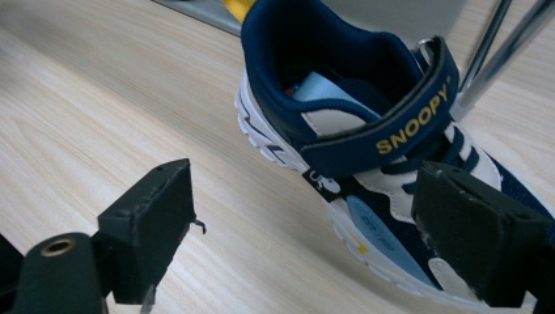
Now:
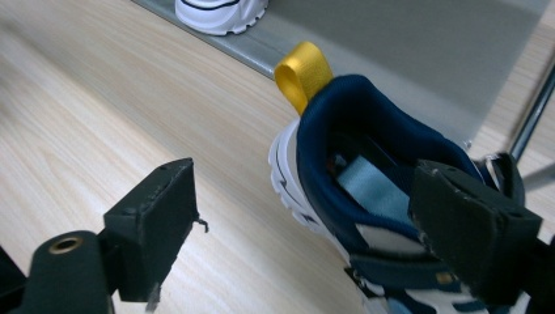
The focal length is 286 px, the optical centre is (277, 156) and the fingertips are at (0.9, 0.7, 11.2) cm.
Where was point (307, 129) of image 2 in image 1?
[250, 33]
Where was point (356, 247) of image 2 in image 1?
[307, 141]
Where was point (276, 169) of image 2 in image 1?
[241, 108]
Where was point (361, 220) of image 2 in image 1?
[306, 108]
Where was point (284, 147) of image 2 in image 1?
[244, 84]
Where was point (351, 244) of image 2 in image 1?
[302, 140]
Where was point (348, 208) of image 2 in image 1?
[294, 102]
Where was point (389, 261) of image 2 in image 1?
[333, 140]
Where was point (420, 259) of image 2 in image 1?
[361, 130]
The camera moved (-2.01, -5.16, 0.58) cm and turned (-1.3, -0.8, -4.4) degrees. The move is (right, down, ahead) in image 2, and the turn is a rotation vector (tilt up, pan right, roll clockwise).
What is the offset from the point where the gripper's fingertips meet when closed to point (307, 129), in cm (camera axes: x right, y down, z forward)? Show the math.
In image 1: (250, 33)
Lens distortion: small
With the camera's turn undone = (250, 33) rotated by (1.3, 0.8, 4.4) degrees = (264, 24)
Shift in y = 24 - 129 = -105 px
Pixels from centre = 24 - 156 = -132 px
Depth = (focal length × move down - pixels from centre × move ahead) / shift = (286 × (-5.16) - (-132) × 0.58) / (-105) = (-1475.76 - (-76.56)) / (-105) = -1399.2 / (-105) = 13.3 cm
Right of the camera = (x - centre x) × depth / focal length = (307 - 277) × 13.3 / 286 = 1.4 cm
Down from the camera = (y - centre y) × depth / focal length = (129 - 156) × 13.3 / 286 = -1.3 cm
From the fingertips = (right, down, depth) - fingertips = (1.4, -1.3, 13.3) - (0.9, 0.7, 11.2) = (0.5, -2.0, 2.1) cm
If I closed now, would that point be between the fingertips? no
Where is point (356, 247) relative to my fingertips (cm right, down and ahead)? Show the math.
In image 1: (307, 141)
Lens distortion: small
With the camera's turn undone = (307, 141) rotated by (1.3, 0.8, 4.4) degrees = (312, 137)
Shift in y = 137 - 247 = -110 px
Pixels from centre = 137 - 156 = -19 px
Depth = (focal length × move down - pixels from centre × move ahead) / shift = (286 × (-5.16) - (-19) × 0.58) / (-110) = (-1475.76 - (-11.02)) / (-110) = -1464.74 / (-110) = 13.3 cm
Right of the camera = (x - centre x) × depth / focal length = (356 - 277) × 13.3 / 286 = 3.7 cm
Down from the camera = (y - centre y) × depth / focal length = (247 - 156) × 13.3 / 286 = 4.2 cm
From the fingertips = (right, down, depth) - fingertips = (3.7, 4.2, 13.3) - (0.9, 0.7, 11.2) = (2.8, 3.5, 2.1) cm
If I closed now, would that point be between the fingertips? no
